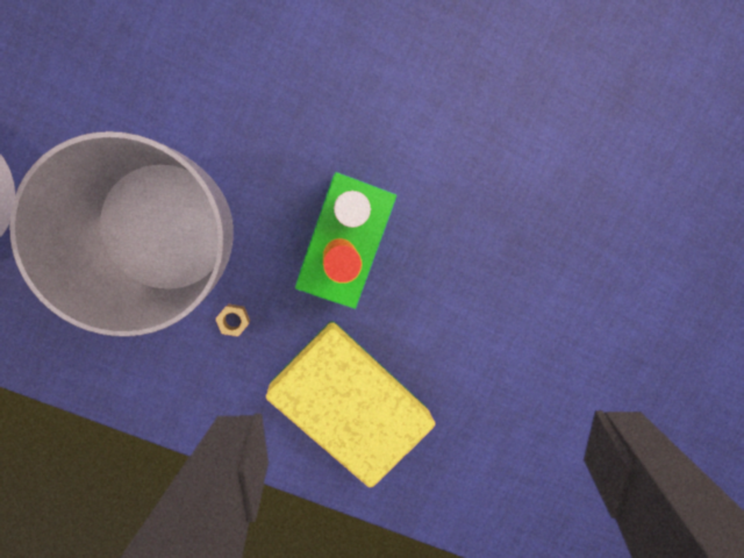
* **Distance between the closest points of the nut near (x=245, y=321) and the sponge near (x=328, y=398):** 4.0 cm
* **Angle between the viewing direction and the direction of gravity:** 11°
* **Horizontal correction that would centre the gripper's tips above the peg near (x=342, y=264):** 1.7 cm
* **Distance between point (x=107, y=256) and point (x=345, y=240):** 16.8 cm
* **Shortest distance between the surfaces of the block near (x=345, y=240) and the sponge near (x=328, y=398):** 2.4 cm
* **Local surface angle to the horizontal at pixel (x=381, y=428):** 0°
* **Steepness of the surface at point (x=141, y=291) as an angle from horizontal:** 78°
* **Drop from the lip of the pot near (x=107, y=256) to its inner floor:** 8.2 cm
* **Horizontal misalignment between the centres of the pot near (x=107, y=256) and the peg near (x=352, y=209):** 12.4 cm
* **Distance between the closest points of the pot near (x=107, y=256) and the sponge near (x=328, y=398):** 7.6 cm
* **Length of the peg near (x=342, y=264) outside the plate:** 4.3 cm
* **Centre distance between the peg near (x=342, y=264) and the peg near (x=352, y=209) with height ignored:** 2.8 cm
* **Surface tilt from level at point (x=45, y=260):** 88°
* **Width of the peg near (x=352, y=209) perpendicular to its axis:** 1.9 cm
